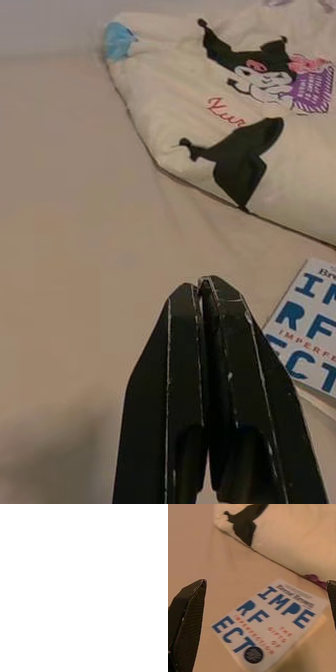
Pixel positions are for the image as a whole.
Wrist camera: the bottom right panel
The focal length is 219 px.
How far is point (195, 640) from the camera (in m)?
0.089
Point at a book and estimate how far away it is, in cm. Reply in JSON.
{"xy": [270, 627], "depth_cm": 40.3}
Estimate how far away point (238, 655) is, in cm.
37.0
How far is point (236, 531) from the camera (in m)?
0.548
